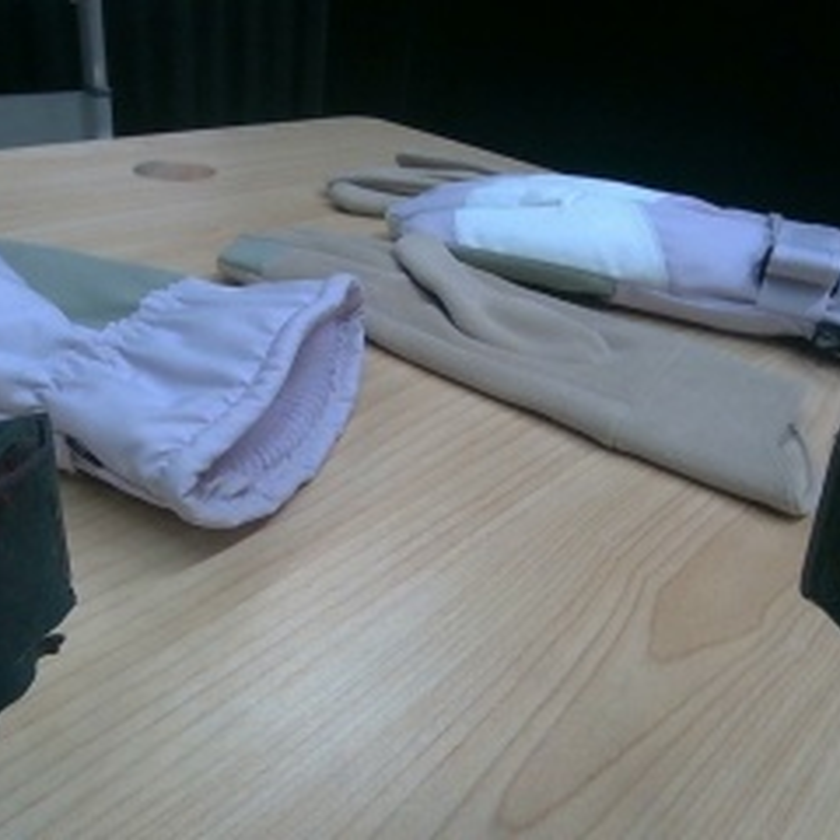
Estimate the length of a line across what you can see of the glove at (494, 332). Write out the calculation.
True span ≈ 23.4 cm
Opposite edges: (244, 235), (808, 456)
Span in pixels = √((808 - 244)² + (456 - 235)²) = 606 px
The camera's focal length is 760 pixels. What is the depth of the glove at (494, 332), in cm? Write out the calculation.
Distance = focal length × true span / span in pixels = 760 × 23.4 / 606 = 29.3 cm
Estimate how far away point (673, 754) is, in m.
0.15
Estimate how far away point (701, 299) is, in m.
0.32
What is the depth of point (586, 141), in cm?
66.0
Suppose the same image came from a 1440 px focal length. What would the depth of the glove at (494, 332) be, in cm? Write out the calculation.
Distance = focal length × true span / span in pixels = 1440 × 23.4 / 606 = 55.6 cm
